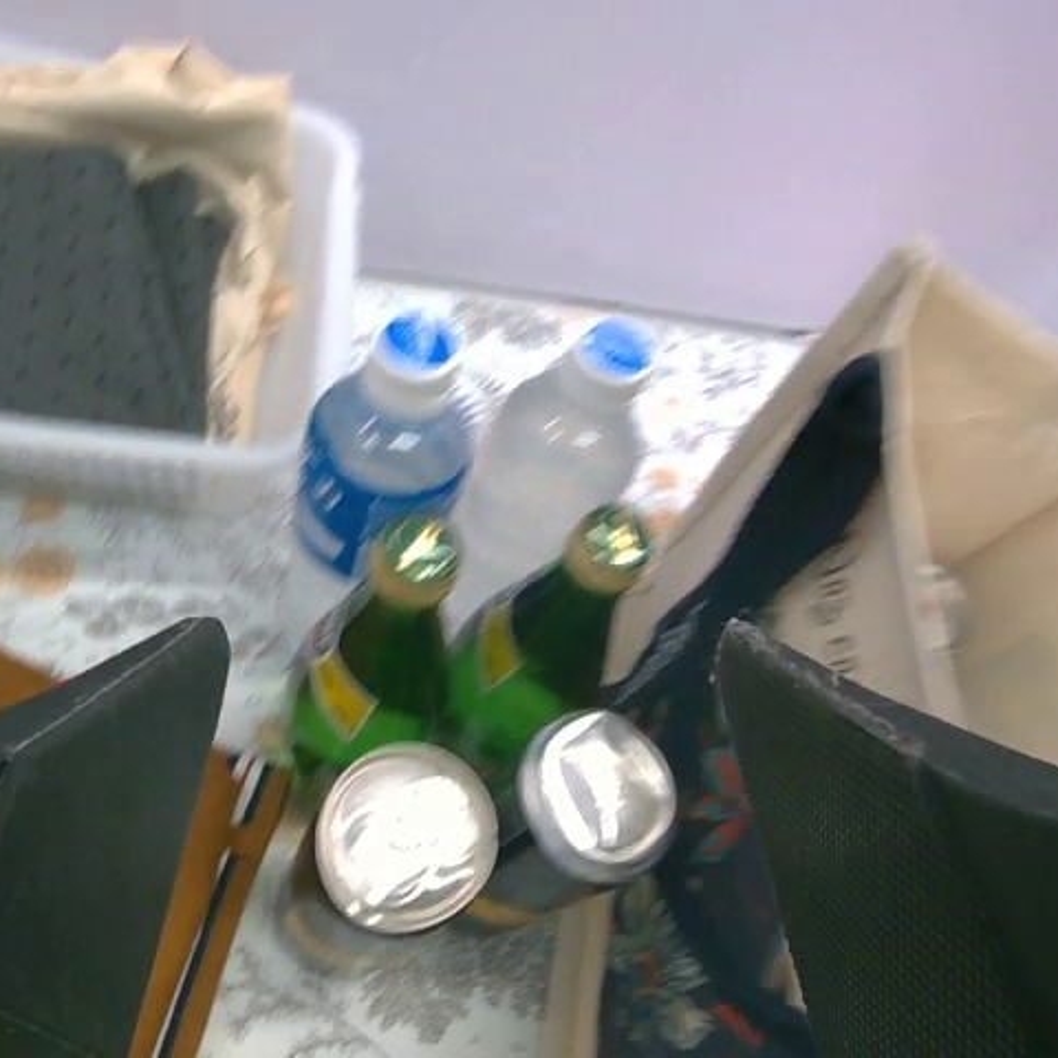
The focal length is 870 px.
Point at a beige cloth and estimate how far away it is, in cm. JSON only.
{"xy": [166, 109], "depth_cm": 46.1}
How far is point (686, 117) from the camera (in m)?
0.542
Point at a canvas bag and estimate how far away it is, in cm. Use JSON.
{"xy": [1032, 463], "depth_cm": 32.2}
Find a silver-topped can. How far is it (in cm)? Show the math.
Pixel: (587, 814)
Edges: (524, 753), (584, 895)
Apparent span = √((584 - 524)² + (895 - 753)²) = 154 px
Physical span ≈ 4.9 cm
Distance from the camera = focal length · physical span / apparent span = 870 · 4.9 / 154 = 27.7 cm
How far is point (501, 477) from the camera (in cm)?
34.7
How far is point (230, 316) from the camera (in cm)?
48.8
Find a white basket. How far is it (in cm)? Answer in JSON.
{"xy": [155, 468], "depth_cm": 39.1}
